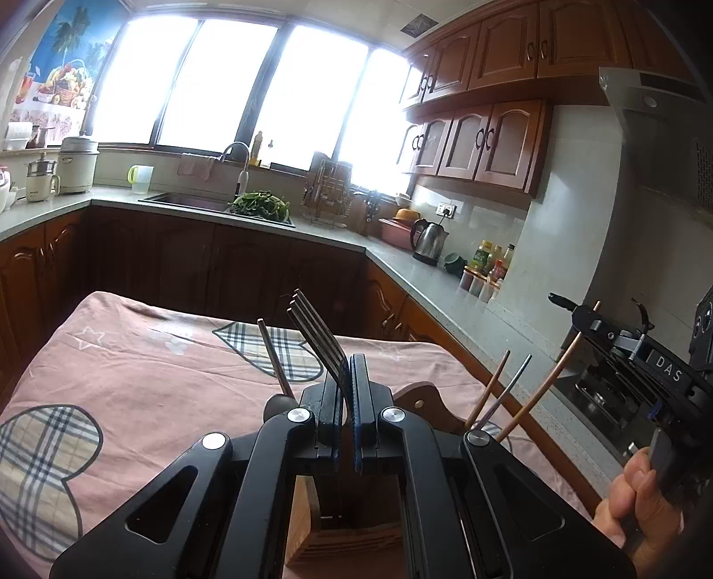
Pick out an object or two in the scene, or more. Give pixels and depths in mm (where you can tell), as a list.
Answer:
- pink-clothed table [147,369]: 299 mm
- wooden utensil holder [339,530]
- metal fork [314,332]
- kettle [430,239]: 1425 mm
- metal handle [274,356]
- stove [600,401]

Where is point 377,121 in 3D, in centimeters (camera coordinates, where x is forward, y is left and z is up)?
(178.4, -26.2, 129.3)

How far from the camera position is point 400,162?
1674mm

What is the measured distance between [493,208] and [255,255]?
1227 millimetres

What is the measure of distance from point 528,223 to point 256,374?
0.976 metres

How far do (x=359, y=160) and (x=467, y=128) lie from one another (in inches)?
37.26

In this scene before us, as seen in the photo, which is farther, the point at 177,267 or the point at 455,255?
the point at 455,255

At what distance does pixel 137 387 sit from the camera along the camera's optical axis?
0.265 meters

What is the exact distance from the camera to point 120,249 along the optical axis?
98.3 cm

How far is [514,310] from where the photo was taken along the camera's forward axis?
0.831 meters

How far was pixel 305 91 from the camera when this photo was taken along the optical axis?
1.562 m

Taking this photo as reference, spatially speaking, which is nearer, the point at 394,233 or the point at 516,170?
the point at 516,170

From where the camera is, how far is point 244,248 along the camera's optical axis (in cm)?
117.2

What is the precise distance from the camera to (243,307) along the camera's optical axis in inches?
50.71

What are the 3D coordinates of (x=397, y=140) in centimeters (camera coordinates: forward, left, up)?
(174.1, -39.0, 109.3)

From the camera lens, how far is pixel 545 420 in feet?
1.235

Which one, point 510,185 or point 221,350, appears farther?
point 510,185

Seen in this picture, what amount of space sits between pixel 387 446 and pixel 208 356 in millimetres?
383
